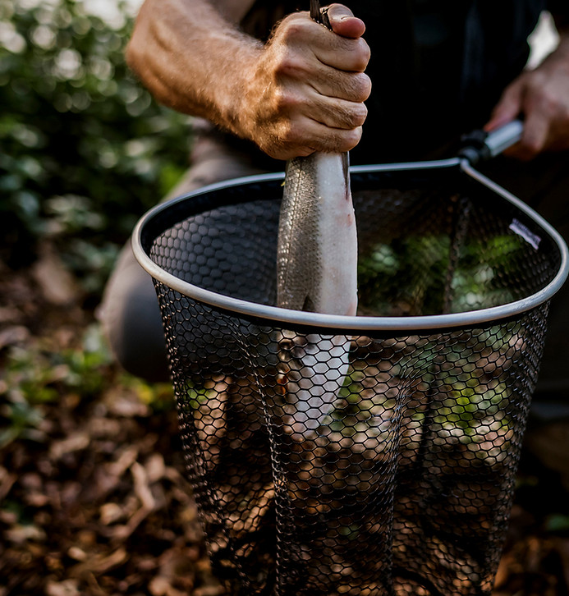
Work out how far the net rim is from the camera's viewpoint. Answer: 541 mm.
Can you estimate how far the point at (x=160, y=512) is from the fish near (x=316, y=283)? Answer: 350 mm.
For this image, determine the depth of the net handle. Answer: 809 mm.
From the net rim near (x=345, y=318), how far is the net handle near (x=490, y=142)? Answer: 345 mm.
